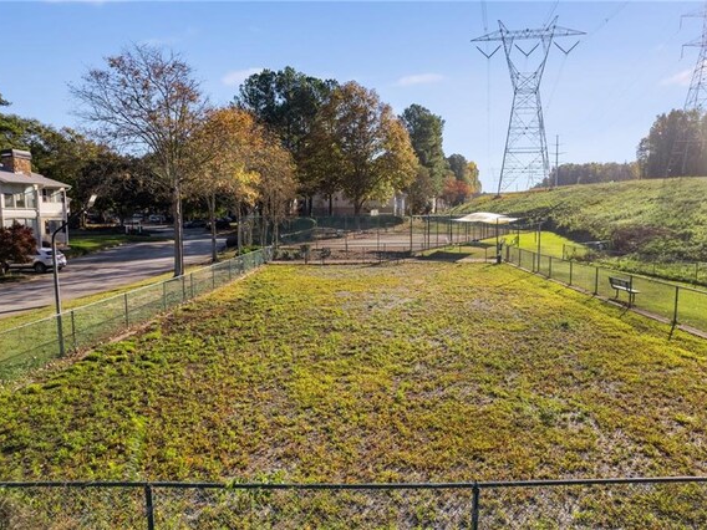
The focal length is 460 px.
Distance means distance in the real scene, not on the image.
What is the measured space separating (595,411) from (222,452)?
6.53m

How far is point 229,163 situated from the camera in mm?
24621

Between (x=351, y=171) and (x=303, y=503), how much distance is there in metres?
49.2

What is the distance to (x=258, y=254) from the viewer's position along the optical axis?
2816 cm

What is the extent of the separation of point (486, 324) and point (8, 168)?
41.2 meters

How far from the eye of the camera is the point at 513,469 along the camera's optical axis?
21.4ft

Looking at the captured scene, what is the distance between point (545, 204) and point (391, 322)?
187ft

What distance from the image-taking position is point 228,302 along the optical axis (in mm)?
17521

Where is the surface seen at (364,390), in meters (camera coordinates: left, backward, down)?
(-0.22, -9.55, 2.58)

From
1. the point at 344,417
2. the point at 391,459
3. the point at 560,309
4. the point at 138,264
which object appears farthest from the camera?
the point at 138,264

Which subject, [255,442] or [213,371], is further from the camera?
[213,371]

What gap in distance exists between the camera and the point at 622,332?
12.8m

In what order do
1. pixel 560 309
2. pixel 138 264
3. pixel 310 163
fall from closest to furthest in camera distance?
1. pixel 560 309
2. pixel 138 264
3. pixel 310 163

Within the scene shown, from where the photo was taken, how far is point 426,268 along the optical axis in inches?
1081

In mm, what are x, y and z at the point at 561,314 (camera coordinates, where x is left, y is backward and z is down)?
(-6922, -15131, 1630)

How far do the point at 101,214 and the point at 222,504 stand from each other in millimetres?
78334

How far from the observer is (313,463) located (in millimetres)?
6960

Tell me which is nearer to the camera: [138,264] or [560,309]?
[560,309]

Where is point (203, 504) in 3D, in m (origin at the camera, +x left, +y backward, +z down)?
(1.89, -5.93, 3.03)

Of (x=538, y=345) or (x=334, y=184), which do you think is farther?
(x=334, y=184)

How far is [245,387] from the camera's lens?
9.82m

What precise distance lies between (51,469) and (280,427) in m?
3.35

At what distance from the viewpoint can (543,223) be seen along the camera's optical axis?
172 feet
